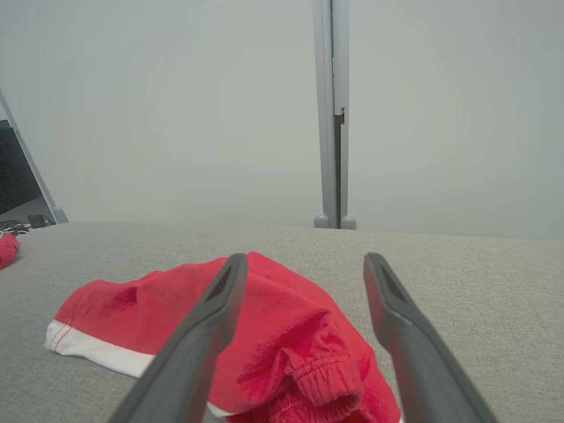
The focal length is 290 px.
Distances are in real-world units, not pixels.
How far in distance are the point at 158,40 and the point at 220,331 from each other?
829 mm

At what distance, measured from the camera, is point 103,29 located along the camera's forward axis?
757mm

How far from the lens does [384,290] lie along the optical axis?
84mm

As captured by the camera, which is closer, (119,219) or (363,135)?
(363,135)

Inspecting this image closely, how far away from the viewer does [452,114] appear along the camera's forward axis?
590 millimetres

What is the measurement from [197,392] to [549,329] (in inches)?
11.82

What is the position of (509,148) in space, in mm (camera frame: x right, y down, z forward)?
(474, -133, 577)

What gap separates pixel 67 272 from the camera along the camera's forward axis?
0.389 metres

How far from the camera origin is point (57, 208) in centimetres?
109.2

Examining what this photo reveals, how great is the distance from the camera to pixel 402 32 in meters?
0.567

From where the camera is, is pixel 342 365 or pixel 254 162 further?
pixel 254 162

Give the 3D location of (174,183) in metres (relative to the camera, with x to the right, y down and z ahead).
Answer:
(-0.316, -0.083, 0.886)

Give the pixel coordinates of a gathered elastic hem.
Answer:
(324,376)

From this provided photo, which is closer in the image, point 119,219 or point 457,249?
point 457,249

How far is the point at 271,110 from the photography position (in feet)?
2.336

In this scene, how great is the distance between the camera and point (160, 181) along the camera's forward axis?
90.1 cm

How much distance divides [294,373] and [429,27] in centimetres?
65.5

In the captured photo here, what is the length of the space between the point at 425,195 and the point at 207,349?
2.310 ft
